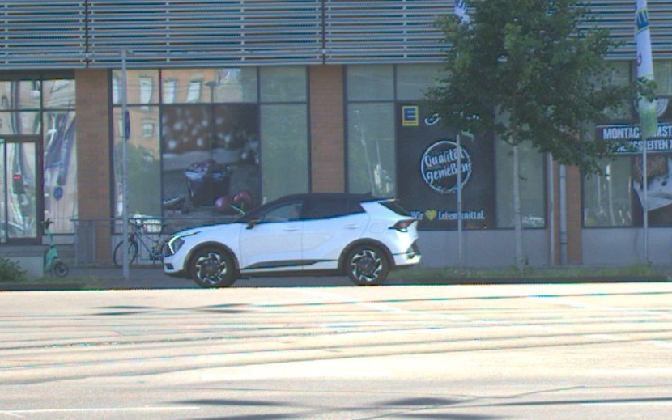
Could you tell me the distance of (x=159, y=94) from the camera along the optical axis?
209 ft

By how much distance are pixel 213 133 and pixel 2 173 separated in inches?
227

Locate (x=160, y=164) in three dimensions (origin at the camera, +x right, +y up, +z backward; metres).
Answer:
(-4.01, 1.03, -63.74)

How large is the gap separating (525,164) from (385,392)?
144 ft

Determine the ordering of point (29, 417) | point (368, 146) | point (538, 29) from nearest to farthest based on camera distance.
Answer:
point (29, 417) < point (538, 29) < point (368, 146)

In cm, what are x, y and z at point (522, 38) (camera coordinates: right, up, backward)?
(363, 333, -5397)

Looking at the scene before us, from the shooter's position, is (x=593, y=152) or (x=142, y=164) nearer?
(x=593, y=152)

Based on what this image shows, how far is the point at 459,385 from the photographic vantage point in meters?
20.2

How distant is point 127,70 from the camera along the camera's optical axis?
209ft

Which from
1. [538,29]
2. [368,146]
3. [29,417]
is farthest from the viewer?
[368,146]

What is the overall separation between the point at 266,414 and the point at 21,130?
161 feet

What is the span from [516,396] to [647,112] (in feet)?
145

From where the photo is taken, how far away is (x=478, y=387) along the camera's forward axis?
65.2ft

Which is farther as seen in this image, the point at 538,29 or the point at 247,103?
the point at 247,103

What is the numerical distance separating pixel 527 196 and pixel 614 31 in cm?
1063

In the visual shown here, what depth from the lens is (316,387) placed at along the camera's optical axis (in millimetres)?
19795

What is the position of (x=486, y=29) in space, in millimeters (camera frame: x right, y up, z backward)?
(2909, 3471, -53622)

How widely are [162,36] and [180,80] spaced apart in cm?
124

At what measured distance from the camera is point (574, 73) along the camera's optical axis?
5341 centimetres

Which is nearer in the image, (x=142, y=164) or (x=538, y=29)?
(x=538, y=29)

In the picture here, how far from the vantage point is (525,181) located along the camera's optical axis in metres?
63.0

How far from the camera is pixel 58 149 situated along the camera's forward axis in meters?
66.0

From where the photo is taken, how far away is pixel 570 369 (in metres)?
21.7
